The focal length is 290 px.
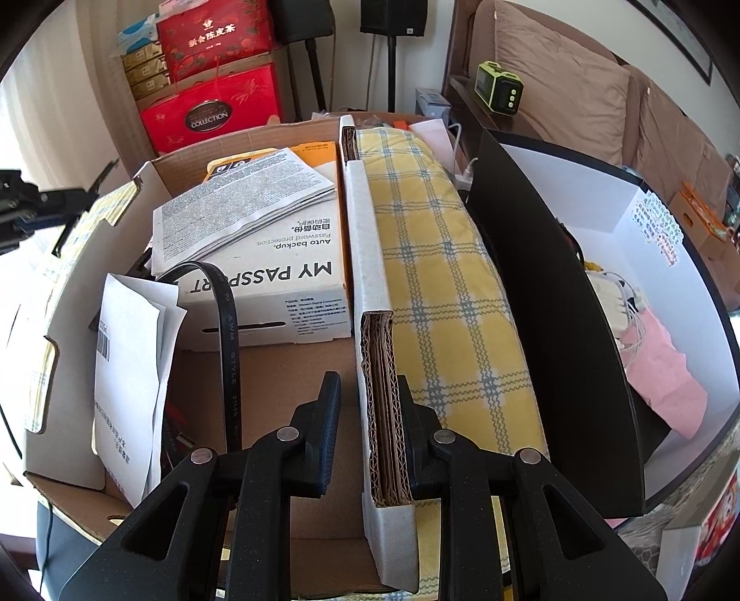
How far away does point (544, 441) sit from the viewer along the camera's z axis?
113 millimetres

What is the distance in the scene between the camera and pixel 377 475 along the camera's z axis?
2.72 inches

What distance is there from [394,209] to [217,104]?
1.802 ft

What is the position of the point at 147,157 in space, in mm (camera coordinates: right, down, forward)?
(-577, -401, 519)

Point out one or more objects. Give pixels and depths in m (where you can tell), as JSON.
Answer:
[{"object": "white cardboard box", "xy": [370, 241], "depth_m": 0.106}, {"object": "black cable", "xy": [229, 333]}]

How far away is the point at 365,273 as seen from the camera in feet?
0.321

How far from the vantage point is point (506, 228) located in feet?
0.704

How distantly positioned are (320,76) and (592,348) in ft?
2.958

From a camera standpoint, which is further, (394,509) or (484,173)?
(484,173)

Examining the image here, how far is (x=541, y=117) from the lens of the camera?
0.519 m

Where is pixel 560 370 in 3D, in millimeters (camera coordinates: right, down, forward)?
(122, 39, 143)

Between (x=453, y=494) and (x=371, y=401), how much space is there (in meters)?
0.038

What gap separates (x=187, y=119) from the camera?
441 mm

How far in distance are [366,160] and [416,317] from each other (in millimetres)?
175

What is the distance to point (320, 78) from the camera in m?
0.631

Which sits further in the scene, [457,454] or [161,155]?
[161,155]

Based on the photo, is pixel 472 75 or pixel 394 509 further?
pixel 472 75

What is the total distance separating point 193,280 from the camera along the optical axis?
0.115 m
